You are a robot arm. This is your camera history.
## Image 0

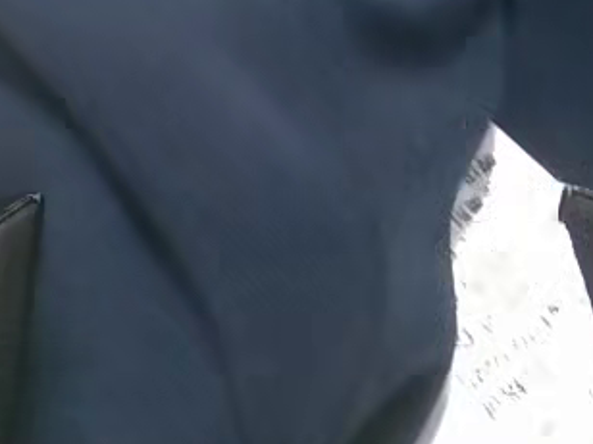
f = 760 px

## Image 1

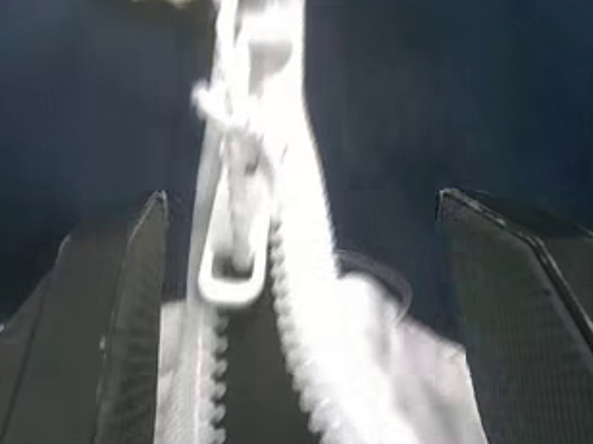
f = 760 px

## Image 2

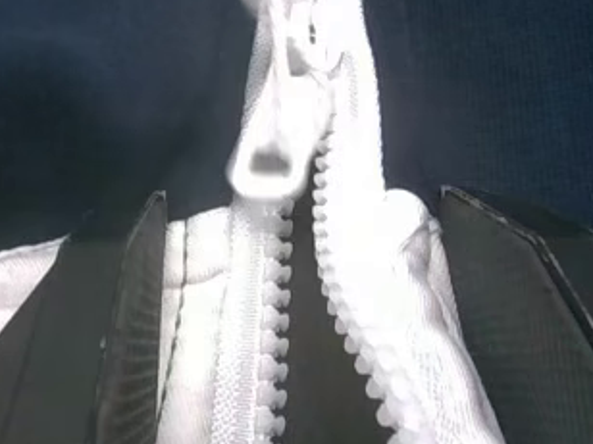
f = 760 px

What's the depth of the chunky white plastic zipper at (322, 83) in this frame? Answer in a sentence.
It's 108 mm away.
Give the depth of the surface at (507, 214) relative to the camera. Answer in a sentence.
The camera is 88 mm from the surface at (507, 214).
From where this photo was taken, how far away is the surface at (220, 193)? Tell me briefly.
Close to 102 mm.
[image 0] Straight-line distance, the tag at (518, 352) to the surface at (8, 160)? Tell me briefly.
Straight line: 87 mm.
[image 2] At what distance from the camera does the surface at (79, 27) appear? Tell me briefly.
Maybe 100 mm.
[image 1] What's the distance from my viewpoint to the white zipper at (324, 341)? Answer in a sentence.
That's 103 mm.
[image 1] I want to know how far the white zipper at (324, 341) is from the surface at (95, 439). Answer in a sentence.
I get 47 mm.
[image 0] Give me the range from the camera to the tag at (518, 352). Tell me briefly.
Somewhere near 131 mm.
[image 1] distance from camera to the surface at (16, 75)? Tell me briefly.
Roughly 110 mm.
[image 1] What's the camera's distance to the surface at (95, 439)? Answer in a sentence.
I'd estimate 61 mm.
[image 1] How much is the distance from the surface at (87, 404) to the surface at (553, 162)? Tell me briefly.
Best guess: 85 mm.
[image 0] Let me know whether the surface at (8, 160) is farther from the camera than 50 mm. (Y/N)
Y
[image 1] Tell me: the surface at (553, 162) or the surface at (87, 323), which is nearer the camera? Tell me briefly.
Closer: the surface at (87, 323)
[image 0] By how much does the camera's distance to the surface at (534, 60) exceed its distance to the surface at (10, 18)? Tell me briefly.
by 52 mm
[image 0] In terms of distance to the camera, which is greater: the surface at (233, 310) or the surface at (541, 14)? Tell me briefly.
the surface at (541, 14)
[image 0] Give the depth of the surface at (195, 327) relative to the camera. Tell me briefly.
About 96 mm from the camera.
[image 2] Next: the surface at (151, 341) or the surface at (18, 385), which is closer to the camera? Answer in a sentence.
The surface at (18, 385) is closest.
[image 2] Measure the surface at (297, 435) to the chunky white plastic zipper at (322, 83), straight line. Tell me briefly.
About 48 mm.
